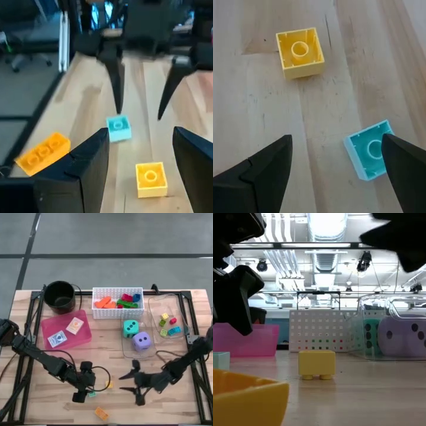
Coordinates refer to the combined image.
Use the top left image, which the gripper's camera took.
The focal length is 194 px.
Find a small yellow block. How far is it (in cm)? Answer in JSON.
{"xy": [149, 177], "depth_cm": 21.7}
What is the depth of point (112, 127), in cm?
28.5
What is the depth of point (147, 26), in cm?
18.0
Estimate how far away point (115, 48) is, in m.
0.238
